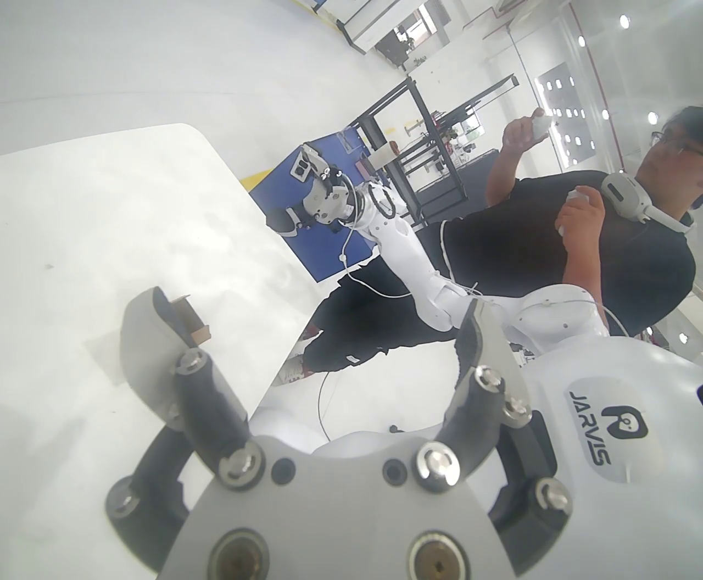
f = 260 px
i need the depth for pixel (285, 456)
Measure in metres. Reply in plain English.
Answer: 0.06m from the camera.
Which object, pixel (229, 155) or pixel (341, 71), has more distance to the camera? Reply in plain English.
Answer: Pixel (341, 71), I'd say.
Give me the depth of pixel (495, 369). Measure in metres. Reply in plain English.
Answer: Roughly 0.09m.
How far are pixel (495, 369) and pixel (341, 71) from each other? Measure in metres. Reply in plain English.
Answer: approx 5.69m
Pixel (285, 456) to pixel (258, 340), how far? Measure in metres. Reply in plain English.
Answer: About 0.58m, straight-line.
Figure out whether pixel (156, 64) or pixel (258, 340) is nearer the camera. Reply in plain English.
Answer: Pixel (258, 340), by the look of it.
